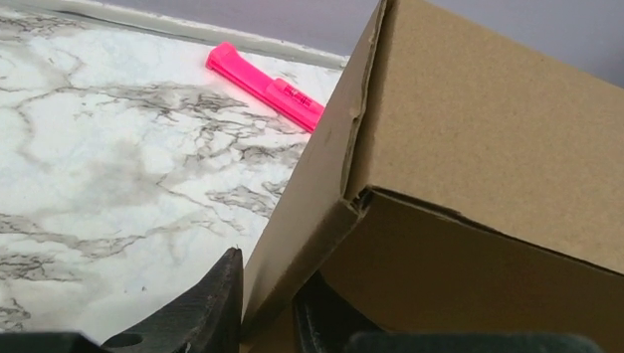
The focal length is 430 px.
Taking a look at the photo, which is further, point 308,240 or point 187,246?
point 187,246

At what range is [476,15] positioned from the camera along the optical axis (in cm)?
46.7

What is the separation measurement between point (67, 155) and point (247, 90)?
15.0cm

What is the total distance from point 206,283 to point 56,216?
167 millimetres

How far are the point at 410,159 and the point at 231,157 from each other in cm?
23.8

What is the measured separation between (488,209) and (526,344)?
4.9 cm

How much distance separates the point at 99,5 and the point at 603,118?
374 mm

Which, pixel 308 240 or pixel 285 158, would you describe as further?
pixel 285 158

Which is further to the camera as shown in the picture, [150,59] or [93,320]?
[150,59]

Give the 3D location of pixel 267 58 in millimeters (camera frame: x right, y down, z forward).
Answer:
(-42, -108, 400)

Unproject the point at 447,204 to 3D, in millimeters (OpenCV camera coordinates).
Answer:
(24, 5, 77)

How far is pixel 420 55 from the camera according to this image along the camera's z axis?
0.315 ft

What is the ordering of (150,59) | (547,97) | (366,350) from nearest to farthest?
(366,350)
(547,97)
(150,59)

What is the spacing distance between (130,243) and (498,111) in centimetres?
20.5

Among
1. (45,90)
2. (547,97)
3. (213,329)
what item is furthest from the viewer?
(45,90)

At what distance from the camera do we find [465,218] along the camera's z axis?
3.05 inches

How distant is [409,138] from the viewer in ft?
0.268

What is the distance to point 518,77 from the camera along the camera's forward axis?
105 millimetres

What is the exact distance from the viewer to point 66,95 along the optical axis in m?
0.283

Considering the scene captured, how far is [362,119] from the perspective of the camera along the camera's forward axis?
84 mm

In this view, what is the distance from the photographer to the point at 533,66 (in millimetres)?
110

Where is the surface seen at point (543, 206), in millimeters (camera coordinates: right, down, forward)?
(45, 6, 86)

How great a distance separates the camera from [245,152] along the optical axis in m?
0.314
